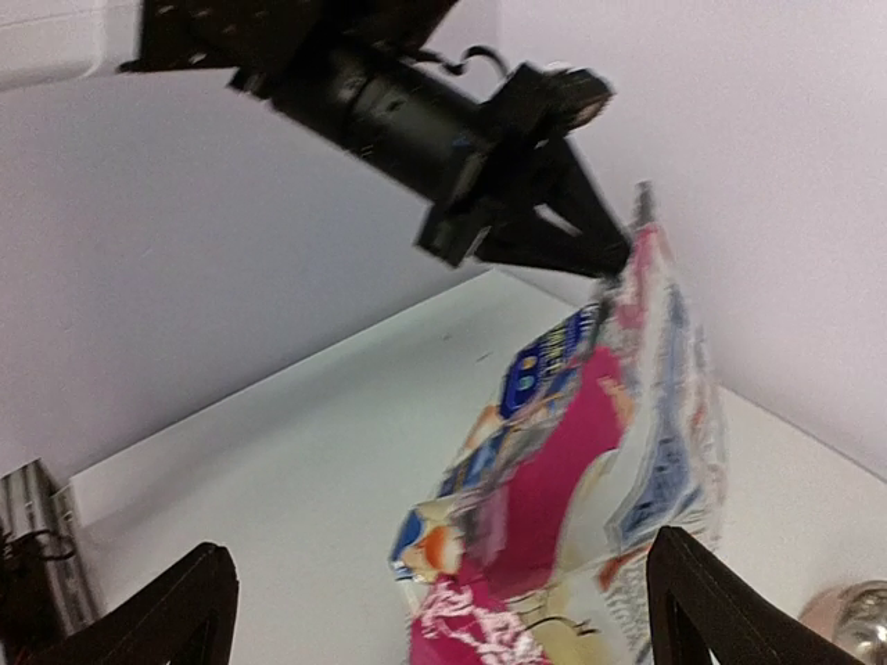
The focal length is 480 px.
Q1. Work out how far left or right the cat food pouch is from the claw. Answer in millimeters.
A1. Right by 60 mm.

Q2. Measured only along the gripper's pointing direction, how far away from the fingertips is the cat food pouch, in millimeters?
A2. Around 66 mm.

